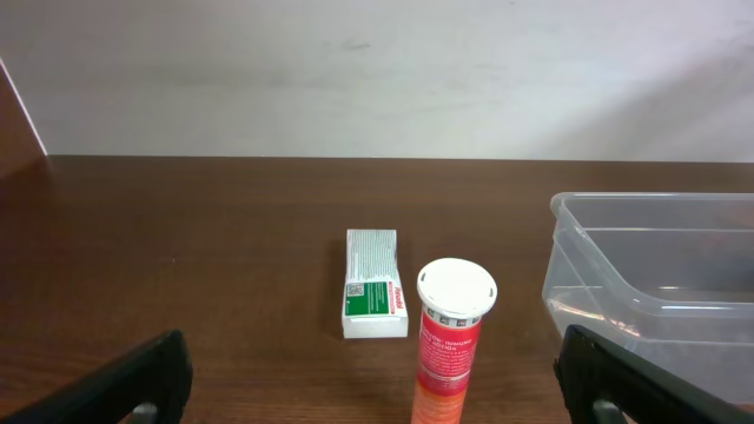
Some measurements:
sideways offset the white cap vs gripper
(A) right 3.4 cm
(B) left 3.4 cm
(A)
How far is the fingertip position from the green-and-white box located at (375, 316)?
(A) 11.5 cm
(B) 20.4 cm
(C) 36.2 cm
(B)
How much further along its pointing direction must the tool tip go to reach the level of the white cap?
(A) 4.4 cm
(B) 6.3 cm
(B)
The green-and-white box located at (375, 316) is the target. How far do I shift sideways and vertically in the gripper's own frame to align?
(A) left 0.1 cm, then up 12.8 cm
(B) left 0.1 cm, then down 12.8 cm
(B)
